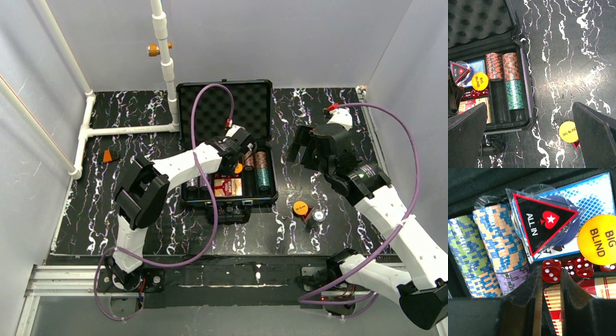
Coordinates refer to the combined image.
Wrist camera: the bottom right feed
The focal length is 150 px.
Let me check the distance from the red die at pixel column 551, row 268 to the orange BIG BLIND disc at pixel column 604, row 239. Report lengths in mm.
56 mm

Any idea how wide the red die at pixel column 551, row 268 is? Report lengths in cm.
1.7 cm

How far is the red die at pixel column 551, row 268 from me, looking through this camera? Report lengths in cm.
13.8 cm

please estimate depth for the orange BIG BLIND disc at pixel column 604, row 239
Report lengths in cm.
13.9 cm

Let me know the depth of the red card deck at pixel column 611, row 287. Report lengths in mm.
152 mm

